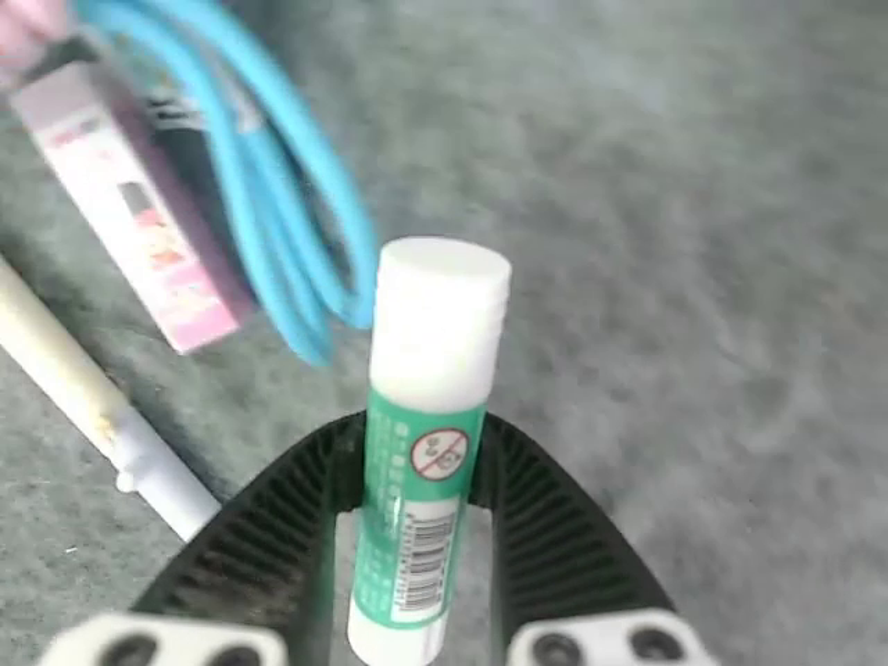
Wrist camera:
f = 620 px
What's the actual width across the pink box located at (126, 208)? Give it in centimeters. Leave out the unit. 2.1
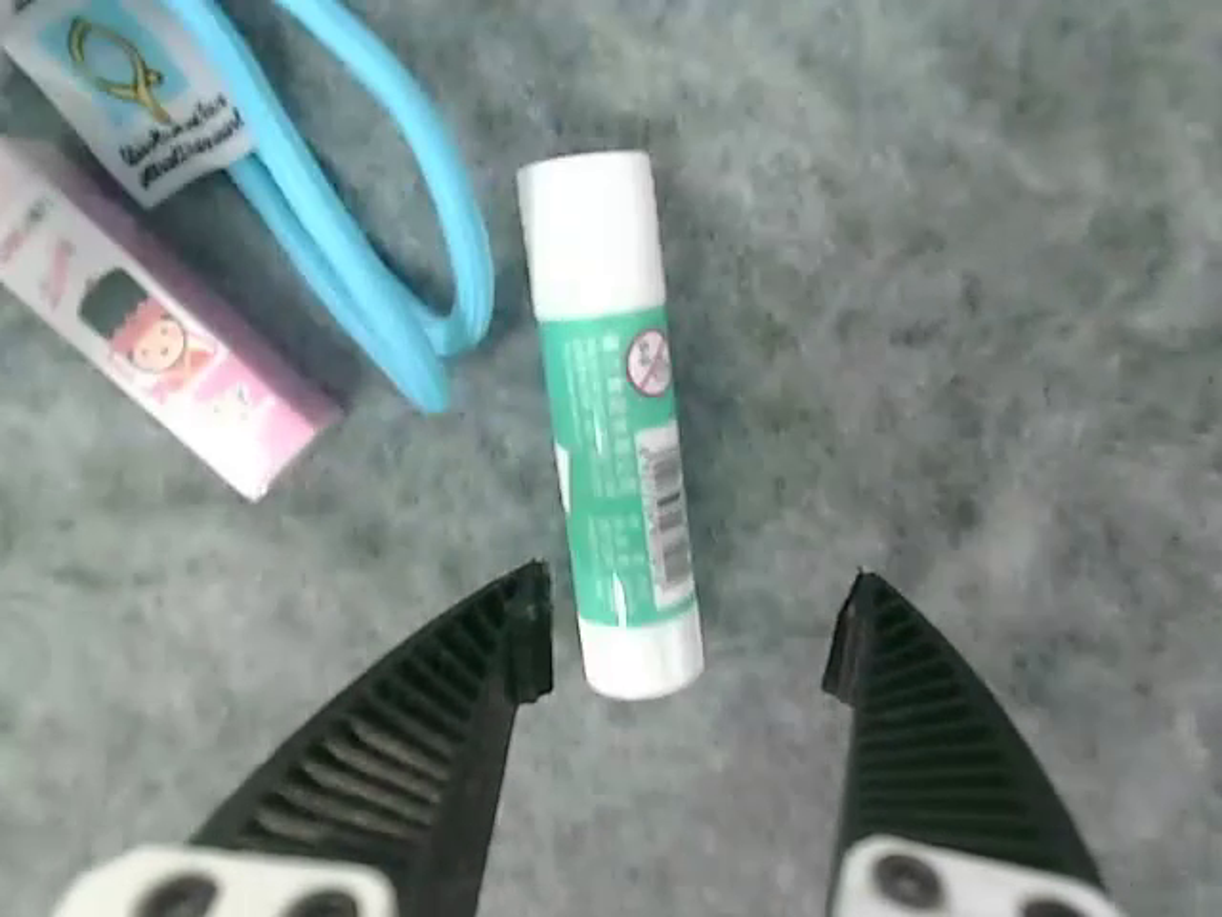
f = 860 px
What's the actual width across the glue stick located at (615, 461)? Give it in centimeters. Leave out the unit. 2.0
